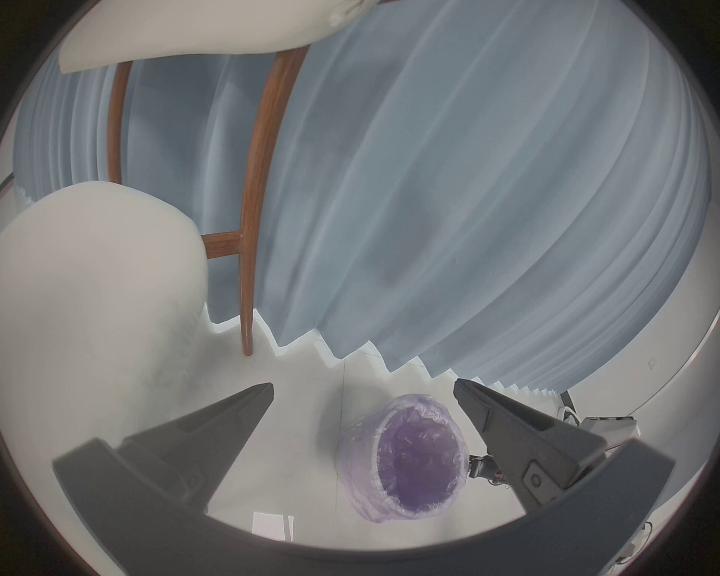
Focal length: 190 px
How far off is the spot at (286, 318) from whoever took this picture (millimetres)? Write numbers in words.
four hundred forty-three millimetres

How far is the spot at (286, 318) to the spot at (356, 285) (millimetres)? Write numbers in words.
one hundred eighty-five millimetres

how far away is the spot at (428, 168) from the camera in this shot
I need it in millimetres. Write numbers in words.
two hundred ninety-three millimetres

